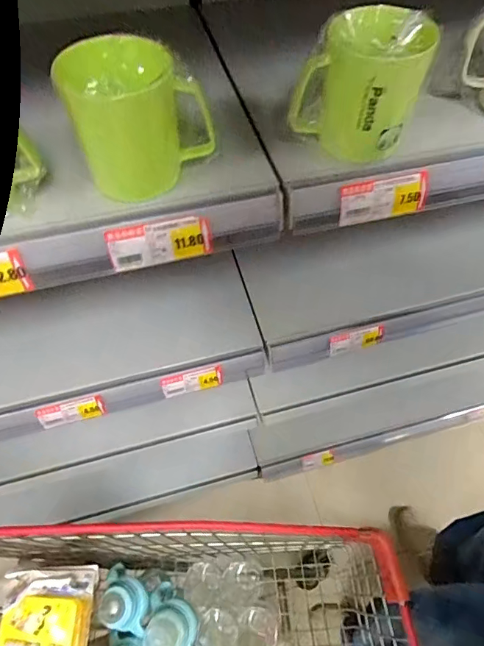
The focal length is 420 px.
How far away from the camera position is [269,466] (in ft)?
3.686

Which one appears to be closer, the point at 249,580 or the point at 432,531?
the point at 249,580

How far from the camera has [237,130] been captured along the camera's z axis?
409 mm

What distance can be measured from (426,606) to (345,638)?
14.6cm

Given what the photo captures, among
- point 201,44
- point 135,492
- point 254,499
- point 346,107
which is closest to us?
point 346,107

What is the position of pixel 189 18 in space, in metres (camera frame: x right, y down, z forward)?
(-0.068, -0.392, 0.540)

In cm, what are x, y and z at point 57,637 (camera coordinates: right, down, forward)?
(-23.7, 40.3, 53.7)

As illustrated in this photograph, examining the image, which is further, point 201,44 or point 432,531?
point 432,531

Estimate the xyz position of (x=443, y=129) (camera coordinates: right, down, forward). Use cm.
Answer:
(20.6, -19.8, 43.0)

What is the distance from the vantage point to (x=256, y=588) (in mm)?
741

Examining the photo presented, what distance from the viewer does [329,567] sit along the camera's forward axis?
751 millimetres

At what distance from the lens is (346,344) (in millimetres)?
651

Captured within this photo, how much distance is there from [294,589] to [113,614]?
31.0 cm

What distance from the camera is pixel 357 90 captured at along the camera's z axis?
0.339 m

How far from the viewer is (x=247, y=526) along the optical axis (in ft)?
1.739

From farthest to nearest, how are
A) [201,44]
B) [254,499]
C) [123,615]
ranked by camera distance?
1. [254,499]
2. [123,615]
3. [201,44]

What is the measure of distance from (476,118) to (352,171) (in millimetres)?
161

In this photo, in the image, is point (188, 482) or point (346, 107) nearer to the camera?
point (346, 107)

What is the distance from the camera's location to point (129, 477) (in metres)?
1.094

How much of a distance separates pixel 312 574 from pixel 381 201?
665mm

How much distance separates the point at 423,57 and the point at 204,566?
2.594 ft

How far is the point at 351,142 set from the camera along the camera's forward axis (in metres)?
0.376

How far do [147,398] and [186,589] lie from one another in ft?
1.210
